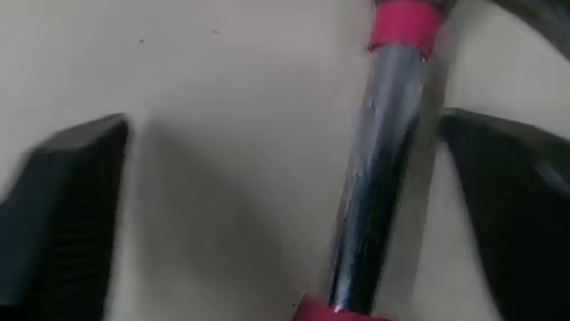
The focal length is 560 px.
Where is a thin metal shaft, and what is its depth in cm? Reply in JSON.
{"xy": [390, 112], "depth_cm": 9.2}
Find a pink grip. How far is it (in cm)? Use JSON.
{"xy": [403, 20], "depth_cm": 9.1}
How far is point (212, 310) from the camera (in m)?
0.088
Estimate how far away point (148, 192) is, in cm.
9.5
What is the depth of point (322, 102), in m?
0.097
